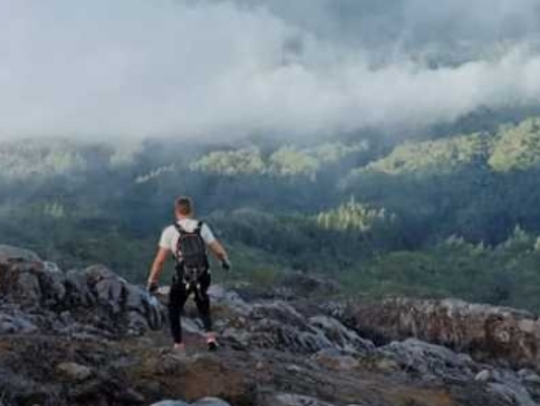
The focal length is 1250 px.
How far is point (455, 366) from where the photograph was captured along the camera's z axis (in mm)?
32816

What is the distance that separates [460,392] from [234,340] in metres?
5.25

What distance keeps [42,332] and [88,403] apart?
6.02m

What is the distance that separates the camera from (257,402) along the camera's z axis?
824 inches

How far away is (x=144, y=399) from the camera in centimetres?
2033

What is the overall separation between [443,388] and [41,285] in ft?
33.9

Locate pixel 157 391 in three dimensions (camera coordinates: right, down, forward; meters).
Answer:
(-1.90, 3.16, 20.89)

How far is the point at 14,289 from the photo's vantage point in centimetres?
3010

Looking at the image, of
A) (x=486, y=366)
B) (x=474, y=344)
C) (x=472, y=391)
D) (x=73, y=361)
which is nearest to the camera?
(x=73, y=361)

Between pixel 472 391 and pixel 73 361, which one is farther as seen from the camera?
pixel 472 391

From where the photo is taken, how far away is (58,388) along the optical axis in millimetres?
20312

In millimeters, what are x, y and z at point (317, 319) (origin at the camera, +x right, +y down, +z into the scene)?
(1379, 3379, 36145)

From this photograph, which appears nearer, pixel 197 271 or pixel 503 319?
pixel 197 271

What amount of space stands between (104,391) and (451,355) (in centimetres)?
1566

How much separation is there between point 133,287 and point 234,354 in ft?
23.3

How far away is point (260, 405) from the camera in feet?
68.6

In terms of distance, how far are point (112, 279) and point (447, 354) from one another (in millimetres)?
9512

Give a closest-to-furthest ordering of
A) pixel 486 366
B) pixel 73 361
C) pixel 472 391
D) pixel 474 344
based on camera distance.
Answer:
1. pixel 73 361
2. pixel 472 391
3. pixel 486 366
4. pixel 474 344

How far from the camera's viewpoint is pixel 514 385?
29.4 meters

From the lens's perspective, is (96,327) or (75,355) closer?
(75,355)

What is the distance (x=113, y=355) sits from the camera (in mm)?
22265

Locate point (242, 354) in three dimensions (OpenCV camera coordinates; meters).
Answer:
(-0.57, 3.05, 25.16)

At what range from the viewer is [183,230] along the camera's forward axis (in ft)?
73.1
